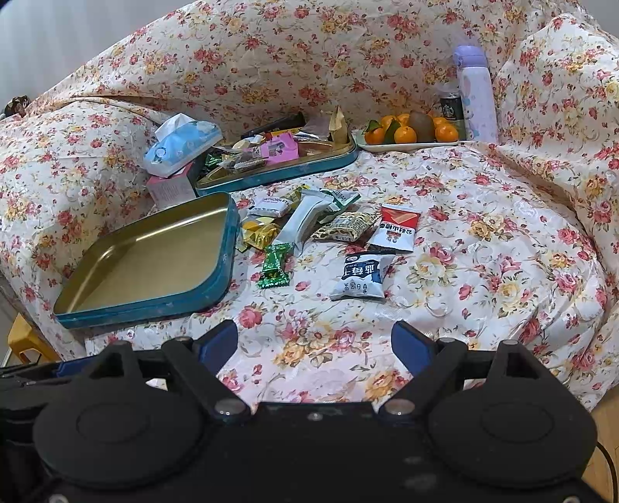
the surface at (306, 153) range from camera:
48.8cm
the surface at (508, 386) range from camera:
5.4cm
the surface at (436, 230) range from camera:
30.0cm
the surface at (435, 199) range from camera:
34.0cm
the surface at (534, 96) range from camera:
30.4cm
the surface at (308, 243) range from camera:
33.7cm
